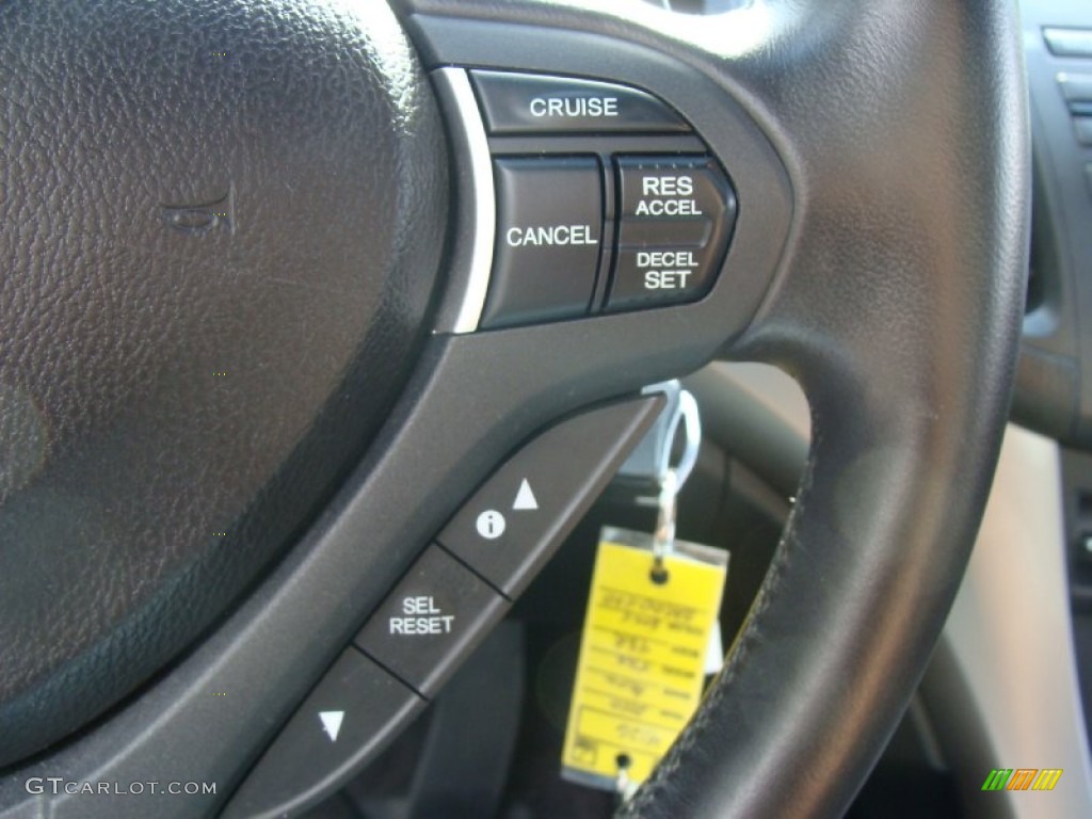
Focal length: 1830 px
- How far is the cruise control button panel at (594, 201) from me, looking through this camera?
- 30.8 centimetres
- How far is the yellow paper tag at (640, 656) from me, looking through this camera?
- 37.4 centimetres
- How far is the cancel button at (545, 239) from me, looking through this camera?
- 30.7 centimetres
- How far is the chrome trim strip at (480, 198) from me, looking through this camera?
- 30.8 centimetres
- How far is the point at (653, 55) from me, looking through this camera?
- 31.5 centimetres
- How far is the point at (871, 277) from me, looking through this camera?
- 31.2 centimetres
